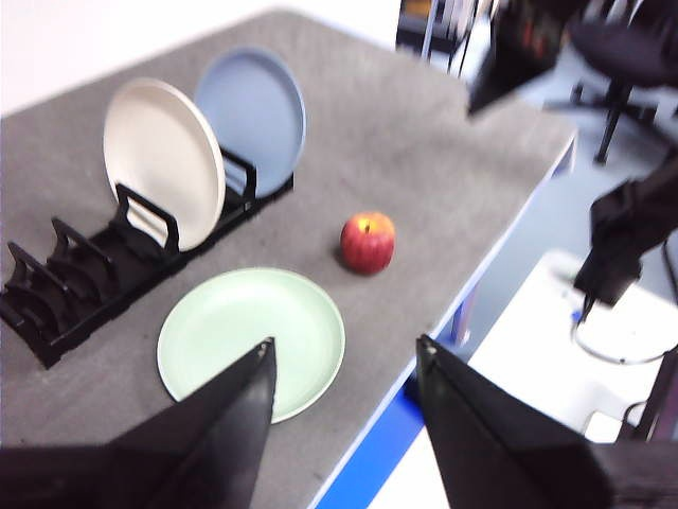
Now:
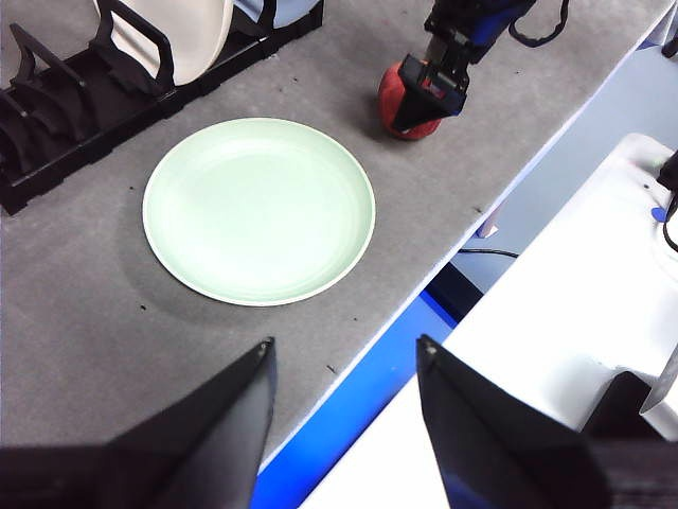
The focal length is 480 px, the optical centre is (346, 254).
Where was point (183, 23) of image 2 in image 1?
[186, 205]
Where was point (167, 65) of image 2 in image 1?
[174, 235]
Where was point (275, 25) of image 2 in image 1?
[257, 197]
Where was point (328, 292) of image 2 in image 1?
[311, 408]
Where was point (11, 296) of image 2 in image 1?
[49, 438]
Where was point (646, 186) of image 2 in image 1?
[564, 294]
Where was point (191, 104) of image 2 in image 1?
[192, 263]
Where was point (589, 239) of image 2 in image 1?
[522, 342]
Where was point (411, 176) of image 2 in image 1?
[372, 304]
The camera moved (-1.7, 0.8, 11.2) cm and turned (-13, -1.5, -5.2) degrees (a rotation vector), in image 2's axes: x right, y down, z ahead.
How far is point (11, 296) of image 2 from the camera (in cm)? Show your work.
In image 1: (49, 438)
Lens distortion: small
Corrected for the turn = (49, 438) rotated by (13, 1.5, 5.2) degrees = (71, 295)
Disparity in x = 71 - 11 = 60 px
Pixels from centre = 71 - 346 = -275 px
Depth = (focal length * move right - pixels from centre * move ahead) / disparity = (480 * (-1.7) - (-275) * 11.2) / 60 = (-816 - (-3080)) / 60 = 2264 / 60 = 37.7 cm
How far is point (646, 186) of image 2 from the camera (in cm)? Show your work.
In image 1: (564, 294)
Lens distortion: small
Corrected for the turn = (564, 294) rotated by (13, 1.5, 5.2) degrees = (580, 205)
Disparity in x = 580 - 646 = -66 px
Pixels from centre = 580 - 346 = 234 px
Depth = (focal length * move right - pixels from centre * move ahead) / disparity = (480 * (-1.7) - 234 * 11.2) / (-66) = (-816 - 2620.8) / (-66) = -3436.8 / (-66) = 52.1 cm
